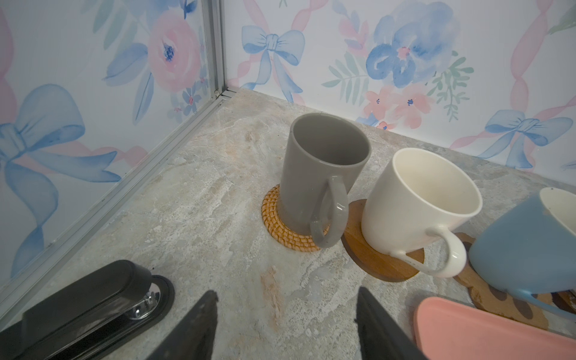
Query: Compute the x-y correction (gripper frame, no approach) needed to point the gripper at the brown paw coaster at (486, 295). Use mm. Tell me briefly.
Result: Move 236 mm right and 128 mm down.
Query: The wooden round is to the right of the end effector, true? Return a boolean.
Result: True
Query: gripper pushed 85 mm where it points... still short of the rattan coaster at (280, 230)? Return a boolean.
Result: True
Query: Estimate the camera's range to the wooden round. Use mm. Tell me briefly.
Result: I'd estimate 237 mm.
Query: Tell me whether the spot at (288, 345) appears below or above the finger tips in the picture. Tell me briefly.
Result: In the picture, the spot at (288, 345) is below the finger tips.
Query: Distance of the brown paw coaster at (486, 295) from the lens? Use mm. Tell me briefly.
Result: Estimated at 235 mm.
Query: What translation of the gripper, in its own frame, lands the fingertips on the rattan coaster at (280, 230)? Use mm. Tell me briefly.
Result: You'd move 5 mm left, 73 mm down and 134 mm forward.
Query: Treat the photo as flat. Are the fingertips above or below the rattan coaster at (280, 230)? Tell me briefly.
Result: In the photo, the fingertips are below the rattan coaster at (280, 230).
